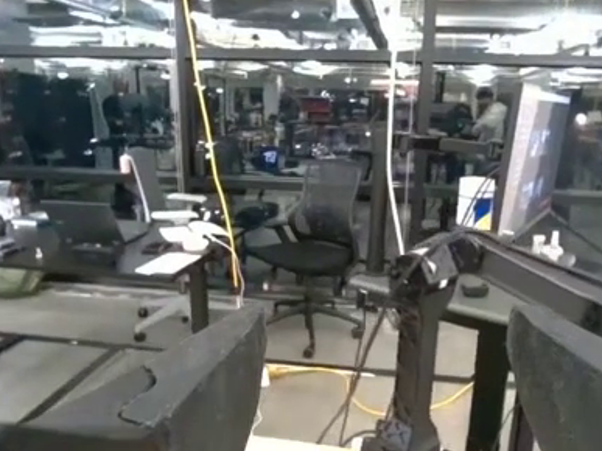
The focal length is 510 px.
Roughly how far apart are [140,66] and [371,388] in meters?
2.614

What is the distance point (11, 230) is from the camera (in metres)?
2.376

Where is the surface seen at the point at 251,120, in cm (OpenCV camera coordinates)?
(-32.8, -71.4, 350.6)

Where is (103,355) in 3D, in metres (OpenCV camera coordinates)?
(-1.054, 0.701, 2.783)

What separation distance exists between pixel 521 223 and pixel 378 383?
1.436 meters

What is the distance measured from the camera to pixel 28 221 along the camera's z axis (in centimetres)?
248.1

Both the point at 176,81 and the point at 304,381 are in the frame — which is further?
the point at 176,81

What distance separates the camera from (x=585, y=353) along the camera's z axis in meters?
0.076

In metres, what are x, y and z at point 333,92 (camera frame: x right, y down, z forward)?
(0.224, -0.872, 3.334)

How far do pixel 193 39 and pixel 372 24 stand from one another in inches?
43.99

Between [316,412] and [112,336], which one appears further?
[112,336]

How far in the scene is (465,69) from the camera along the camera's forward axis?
10.104 feet

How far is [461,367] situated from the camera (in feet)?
8.100

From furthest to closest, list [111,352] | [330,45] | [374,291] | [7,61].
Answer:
[7,61]
[330,45]
[111,352]
[374,291]

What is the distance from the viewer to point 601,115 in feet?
9.417

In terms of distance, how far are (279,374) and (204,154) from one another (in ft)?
5.390

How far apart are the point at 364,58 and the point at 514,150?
7.632 ft

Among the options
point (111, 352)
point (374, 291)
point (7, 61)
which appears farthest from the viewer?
point (7, 61)

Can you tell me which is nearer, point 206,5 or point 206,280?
point 206,280

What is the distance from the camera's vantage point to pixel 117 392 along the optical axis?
0.227ft

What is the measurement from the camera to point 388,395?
2.332 metres

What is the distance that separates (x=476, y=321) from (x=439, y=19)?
255.8 centimetres

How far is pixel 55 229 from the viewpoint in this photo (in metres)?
2.336
